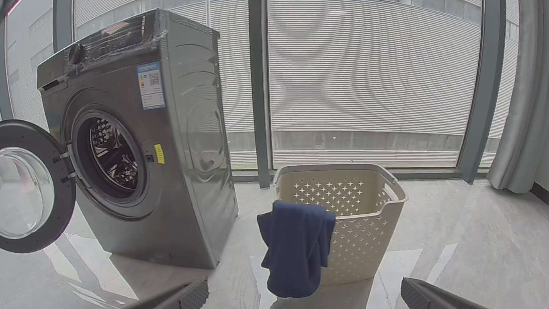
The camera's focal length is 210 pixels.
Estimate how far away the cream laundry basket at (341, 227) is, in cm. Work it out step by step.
Real size ≈ 41.2 cm
Endpoints: (339, 164), (344, 282)
Apparent size = √((344 − 339)² + (282 − 164)²) = 118 px
Distance from the camera = focal length × real size ÷ apparent size = 210 × 41.2 ÷ 118 = 73.3 cm
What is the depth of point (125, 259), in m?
0.708
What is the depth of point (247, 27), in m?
0.969
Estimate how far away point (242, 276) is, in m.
0.705
